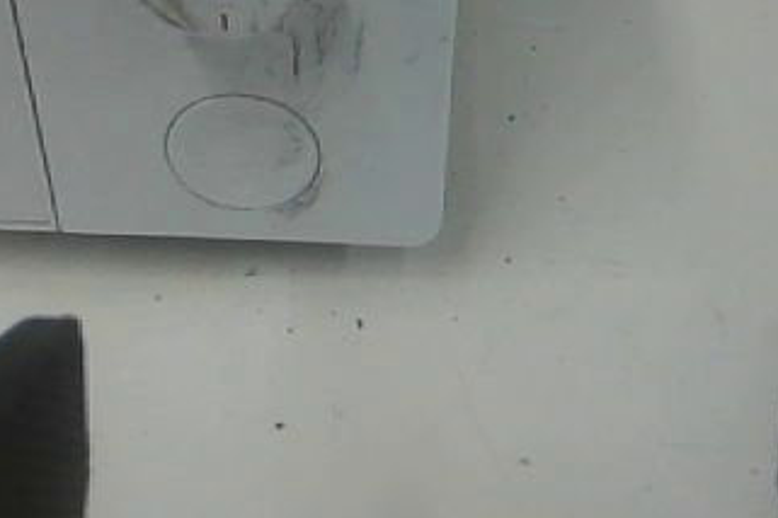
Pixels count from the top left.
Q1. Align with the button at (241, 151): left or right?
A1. Left

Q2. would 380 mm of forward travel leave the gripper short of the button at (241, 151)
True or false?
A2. False

